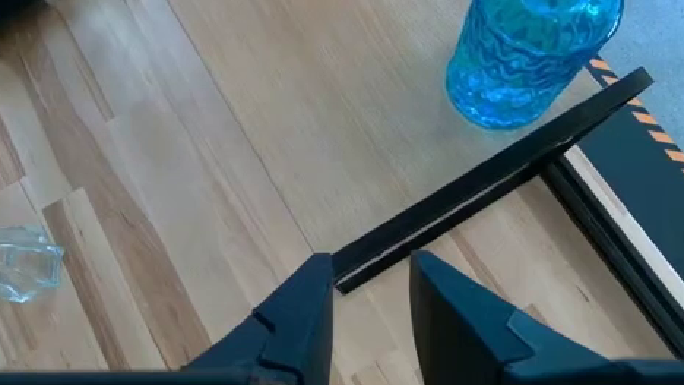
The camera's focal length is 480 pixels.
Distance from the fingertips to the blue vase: 14.6cm.
